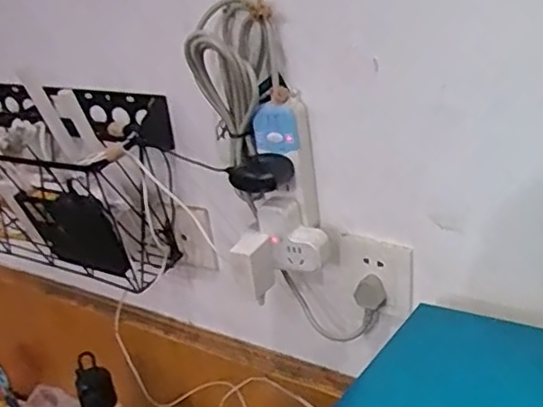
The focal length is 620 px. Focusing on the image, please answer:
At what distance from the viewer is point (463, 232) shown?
58.8cm

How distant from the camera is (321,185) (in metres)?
0.67

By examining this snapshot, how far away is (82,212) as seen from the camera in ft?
2.60

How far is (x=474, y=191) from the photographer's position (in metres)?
0.57

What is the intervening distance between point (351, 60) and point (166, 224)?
0.33 metres

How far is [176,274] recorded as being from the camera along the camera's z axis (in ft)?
2.79

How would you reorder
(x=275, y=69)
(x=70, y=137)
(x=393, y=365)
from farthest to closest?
1. (x=70, y=137)
2. (x=275, y=69)
3. (x=393, y=365)

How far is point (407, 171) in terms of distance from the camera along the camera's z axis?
2.048ft

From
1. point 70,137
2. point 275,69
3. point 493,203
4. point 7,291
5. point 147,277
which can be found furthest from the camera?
point 7,291

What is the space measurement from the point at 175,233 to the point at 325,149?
0.26 m

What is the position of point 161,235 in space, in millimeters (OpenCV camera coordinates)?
(-137, 41, 800)

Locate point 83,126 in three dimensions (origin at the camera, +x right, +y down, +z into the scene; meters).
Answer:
(-0.251, -0.103, 0.872)

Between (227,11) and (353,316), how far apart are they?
35.3cm

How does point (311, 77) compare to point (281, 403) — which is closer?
point (311, 77)

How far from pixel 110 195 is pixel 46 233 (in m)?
0.12

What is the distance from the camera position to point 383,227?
64.1 centimetres

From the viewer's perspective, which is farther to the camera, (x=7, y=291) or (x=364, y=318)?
(x=7, y=291)

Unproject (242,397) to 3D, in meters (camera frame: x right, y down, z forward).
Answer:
(-0.038, 0.266, 0.851)

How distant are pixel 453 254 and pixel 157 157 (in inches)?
16.15

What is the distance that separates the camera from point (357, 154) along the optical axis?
25.33 inches

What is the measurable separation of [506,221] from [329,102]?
0.22 m

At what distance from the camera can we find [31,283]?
1.17 metres

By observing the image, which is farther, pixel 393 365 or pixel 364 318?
pixel 364 318
